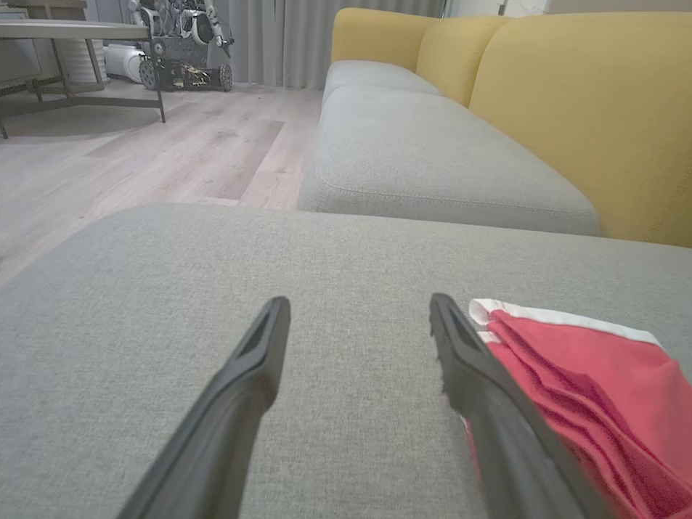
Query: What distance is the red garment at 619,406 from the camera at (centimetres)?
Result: 15.0 centimetres
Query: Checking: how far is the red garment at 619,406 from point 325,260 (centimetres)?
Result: 23.7 centimetres
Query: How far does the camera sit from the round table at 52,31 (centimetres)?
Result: 152.7 centimetres
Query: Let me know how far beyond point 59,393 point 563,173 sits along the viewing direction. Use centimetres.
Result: 61.8 centimetres
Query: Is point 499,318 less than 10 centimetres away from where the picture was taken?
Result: No
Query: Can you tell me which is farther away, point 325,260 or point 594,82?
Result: Point 594,82
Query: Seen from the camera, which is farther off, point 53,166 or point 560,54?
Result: Point 53,166
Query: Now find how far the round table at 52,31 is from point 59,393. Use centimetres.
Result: 201.7 centimetres
